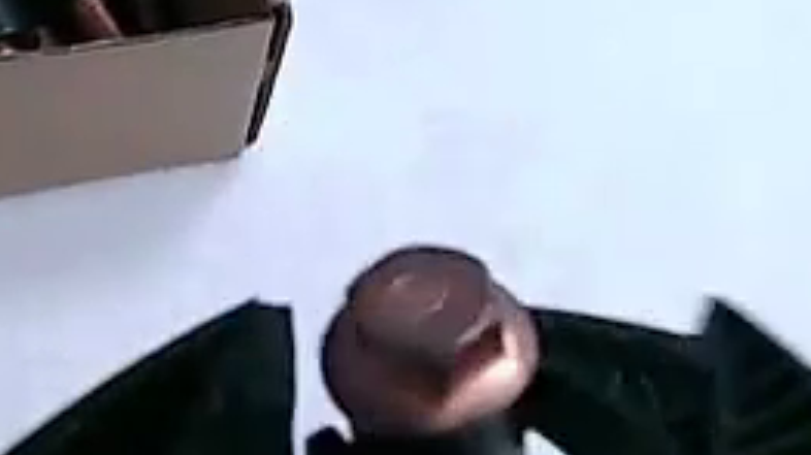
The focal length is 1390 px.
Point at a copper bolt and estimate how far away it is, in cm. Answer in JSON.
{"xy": [434, 351], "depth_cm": 13.0}
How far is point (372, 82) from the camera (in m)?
0.332
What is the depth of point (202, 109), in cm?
28.8
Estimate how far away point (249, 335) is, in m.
0.124
